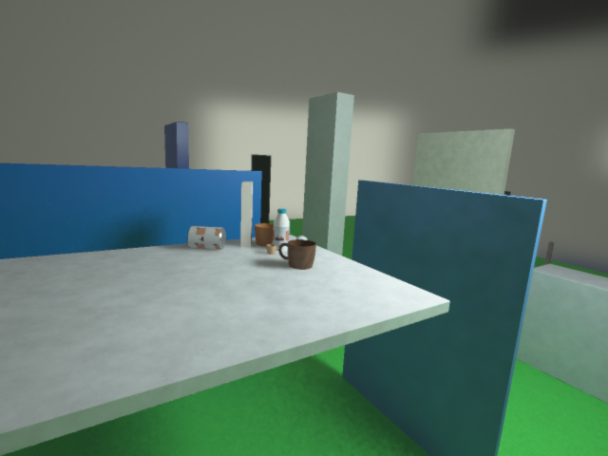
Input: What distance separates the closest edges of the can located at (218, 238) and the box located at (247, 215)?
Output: 51 millimetres
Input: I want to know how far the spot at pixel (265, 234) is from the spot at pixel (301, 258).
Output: 272 millimetres
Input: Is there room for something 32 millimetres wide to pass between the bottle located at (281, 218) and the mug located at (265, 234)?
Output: no
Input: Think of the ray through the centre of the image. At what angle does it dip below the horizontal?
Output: 11°
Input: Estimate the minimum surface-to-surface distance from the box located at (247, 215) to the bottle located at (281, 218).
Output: 78 millimetres
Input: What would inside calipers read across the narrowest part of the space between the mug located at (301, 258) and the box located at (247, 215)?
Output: 193 millimetres
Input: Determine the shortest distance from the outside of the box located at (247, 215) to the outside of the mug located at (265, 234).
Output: 11 millimetres
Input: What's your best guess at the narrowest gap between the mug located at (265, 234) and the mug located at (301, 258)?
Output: 179 millimetres
